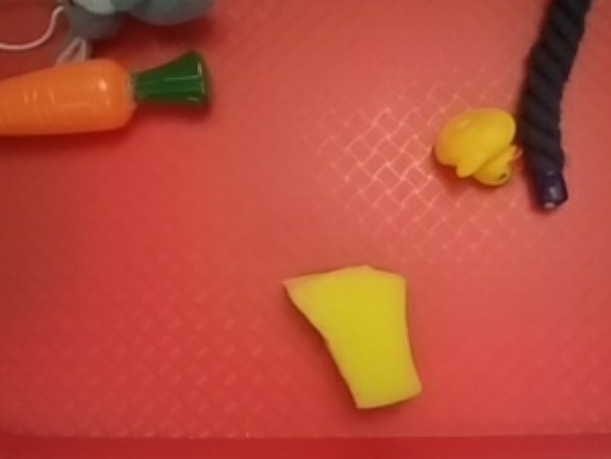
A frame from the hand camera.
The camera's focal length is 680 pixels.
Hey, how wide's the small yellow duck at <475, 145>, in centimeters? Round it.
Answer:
3 centimeters
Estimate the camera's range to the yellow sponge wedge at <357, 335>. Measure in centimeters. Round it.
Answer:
27 centimeters
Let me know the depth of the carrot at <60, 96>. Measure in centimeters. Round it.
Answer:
27 centimeters
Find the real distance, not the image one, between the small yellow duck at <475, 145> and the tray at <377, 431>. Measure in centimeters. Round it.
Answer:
13 centimeters
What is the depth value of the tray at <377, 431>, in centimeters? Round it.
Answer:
28 centimeters
